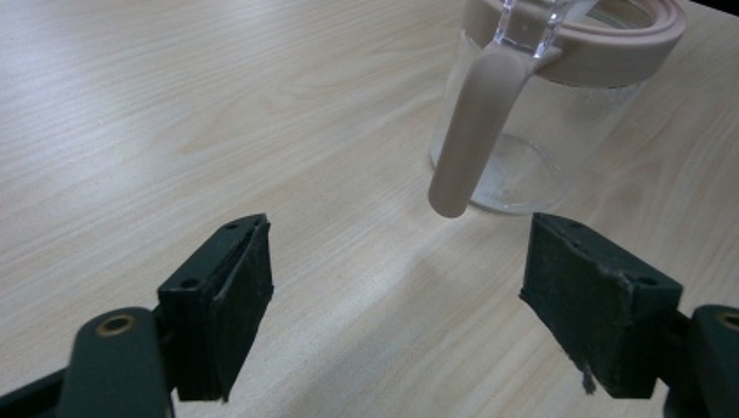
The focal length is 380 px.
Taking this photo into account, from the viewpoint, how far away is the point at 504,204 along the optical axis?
0.189 m

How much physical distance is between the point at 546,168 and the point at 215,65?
0.225 m

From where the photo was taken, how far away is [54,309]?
14.6 centimetres

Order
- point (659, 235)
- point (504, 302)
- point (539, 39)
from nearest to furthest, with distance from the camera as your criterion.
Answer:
point (539, 39)
point (504, 302)
point (659, 235)

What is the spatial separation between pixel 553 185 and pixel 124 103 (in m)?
0.247

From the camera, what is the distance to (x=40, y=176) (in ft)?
0.611

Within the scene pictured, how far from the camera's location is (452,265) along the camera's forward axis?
173 millimetres

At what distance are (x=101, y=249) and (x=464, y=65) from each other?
175 millimetres

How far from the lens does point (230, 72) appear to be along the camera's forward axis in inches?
10.18

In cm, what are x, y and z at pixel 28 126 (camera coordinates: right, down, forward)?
(-19.0, -4.6, 20.9)

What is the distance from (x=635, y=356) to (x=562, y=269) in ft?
0.070

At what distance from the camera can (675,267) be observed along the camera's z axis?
18.2cm

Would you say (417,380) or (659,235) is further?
(659,235)

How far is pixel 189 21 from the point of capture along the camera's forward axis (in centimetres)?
30.1

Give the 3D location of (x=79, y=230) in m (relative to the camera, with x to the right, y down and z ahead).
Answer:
(-0.130, 0.010, 0.168)

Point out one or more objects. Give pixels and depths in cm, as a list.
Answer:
- jar (542, 131): 15.3 cm

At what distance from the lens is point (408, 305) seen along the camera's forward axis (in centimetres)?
15.9
